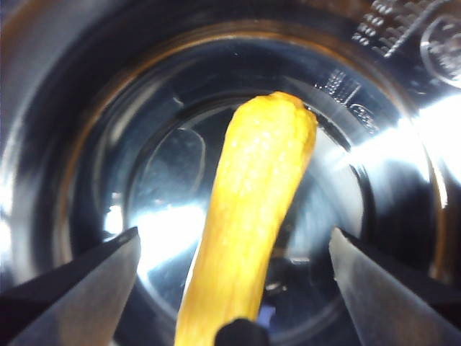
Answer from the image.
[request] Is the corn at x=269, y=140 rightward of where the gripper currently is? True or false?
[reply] True.
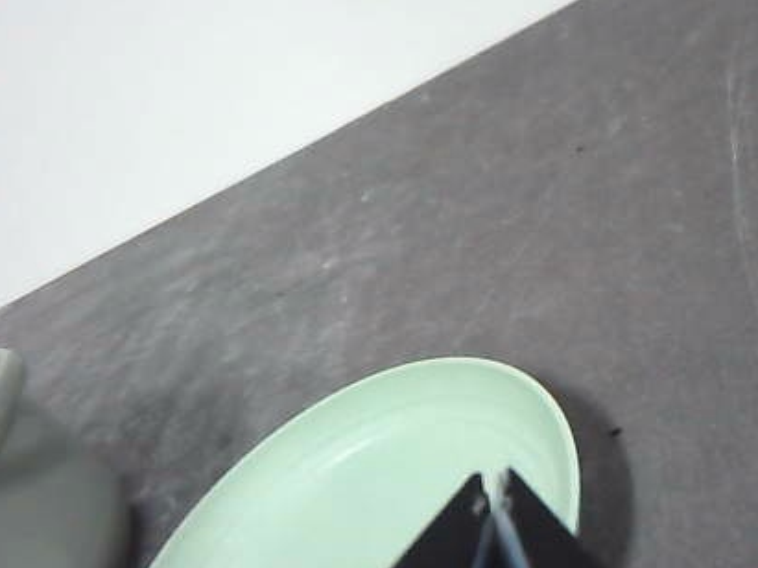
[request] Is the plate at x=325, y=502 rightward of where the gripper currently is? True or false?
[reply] False.
